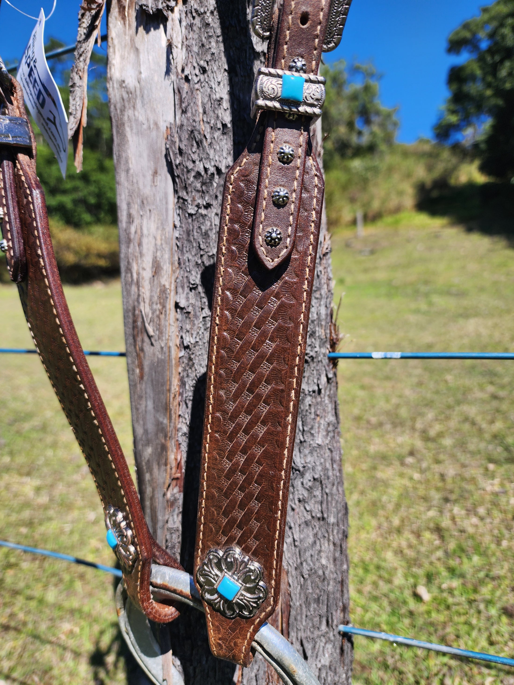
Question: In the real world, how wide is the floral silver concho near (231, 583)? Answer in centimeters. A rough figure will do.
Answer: 3 centimetres

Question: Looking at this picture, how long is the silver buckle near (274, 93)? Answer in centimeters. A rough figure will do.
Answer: 3 centimetres

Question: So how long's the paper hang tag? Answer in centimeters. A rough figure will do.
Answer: 9 centimetres

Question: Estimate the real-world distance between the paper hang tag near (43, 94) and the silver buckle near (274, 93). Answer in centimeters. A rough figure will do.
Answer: 14 centimetres

